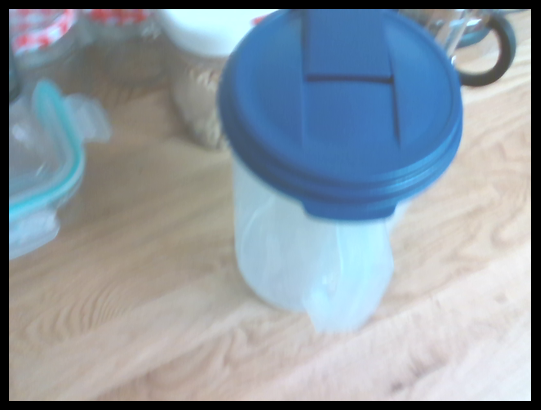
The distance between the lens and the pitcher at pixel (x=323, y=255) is 0.325 metres.
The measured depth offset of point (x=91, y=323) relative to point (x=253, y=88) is 0.147 metres.
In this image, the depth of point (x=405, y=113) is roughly 0.250 metres.
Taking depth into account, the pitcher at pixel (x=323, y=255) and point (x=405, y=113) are 0.114 metres apart.
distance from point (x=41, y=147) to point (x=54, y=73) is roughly 0.104 metres
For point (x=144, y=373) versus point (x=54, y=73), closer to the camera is point (x=144, y=373).
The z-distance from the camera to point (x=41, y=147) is 0.417 metres.
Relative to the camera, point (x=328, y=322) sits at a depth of 0.414 metres.
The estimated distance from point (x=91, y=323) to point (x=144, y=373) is 0.060 metres.
